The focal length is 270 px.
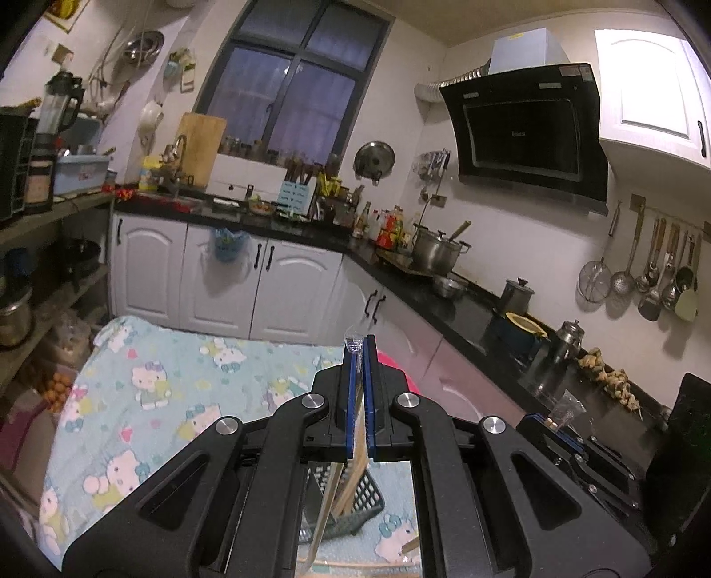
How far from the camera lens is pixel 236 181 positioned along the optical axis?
5.216 feet

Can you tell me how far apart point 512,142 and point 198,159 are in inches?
69.58

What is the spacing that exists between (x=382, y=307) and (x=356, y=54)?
6.510ft

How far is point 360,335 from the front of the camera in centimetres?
120.0

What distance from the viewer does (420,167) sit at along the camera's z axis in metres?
1.843

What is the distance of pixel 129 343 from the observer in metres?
0.443

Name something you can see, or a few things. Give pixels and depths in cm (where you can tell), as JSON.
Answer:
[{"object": "clear plastic sleeve", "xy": [354, 343]}, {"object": "dark slotted basket", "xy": [362, 503], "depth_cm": 26.9}, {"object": "table", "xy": [147, 383], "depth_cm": 38.8}]

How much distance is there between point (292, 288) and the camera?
142.1 centimetres

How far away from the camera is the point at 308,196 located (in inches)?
70.46

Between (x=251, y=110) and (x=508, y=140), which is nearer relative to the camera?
(x=508, y=140)

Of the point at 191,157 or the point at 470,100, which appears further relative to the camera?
the point at 191,157

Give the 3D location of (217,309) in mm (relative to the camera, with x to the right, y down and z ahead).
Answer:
(-727, 139, 1315)

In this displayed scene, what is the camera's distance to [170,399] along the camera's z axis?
0.387 m

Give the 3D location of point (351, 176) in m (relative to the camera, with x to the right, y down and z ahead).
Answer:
(-0.025, -0.759, 1.861)

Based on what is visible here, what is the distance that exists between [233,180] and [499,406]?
1819 millimetres

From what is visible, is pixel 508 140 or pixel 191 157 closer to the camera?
pixel 508 140

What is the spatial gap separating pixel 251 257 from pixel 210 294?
295mm

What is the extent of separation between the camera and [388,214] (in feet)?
5.551
